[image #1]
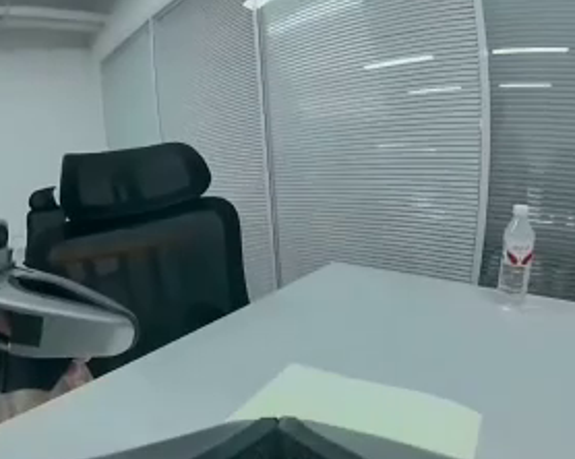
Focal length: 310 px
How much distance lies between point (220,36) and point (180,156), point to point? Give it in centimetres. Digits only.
122.8
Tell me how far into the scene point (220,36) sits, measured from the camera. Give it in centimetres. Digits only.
153.8
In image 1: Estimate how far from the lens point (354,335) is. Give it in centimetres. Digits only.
52.5
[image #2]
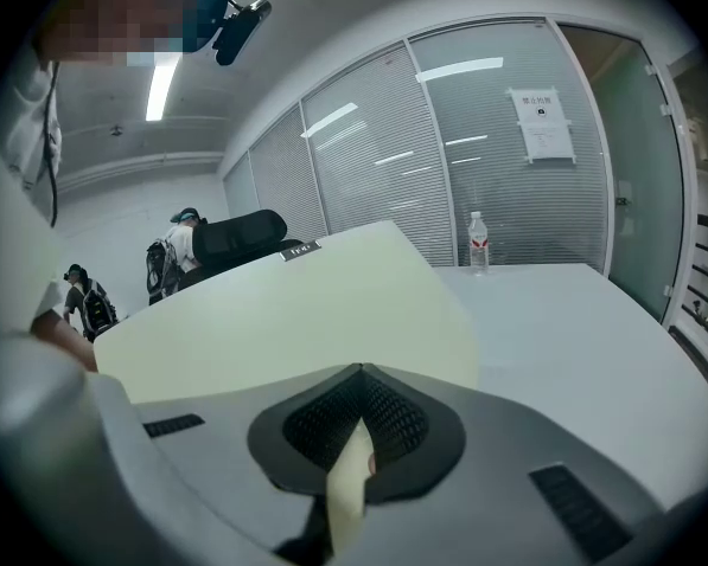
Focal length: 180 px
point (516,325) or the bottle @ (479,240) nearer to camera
point (516,325)
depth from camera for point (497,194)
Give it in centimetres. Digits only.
74.5
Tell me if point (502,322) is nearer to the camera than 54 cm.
yes
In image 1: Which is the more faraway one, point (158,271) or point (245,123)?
point (245,123)
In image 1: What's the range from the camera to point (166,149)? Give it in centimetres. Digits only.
65.8
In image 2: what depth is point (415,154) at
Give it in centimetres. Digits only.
89.9
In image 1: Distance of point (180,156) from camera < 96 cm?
yes
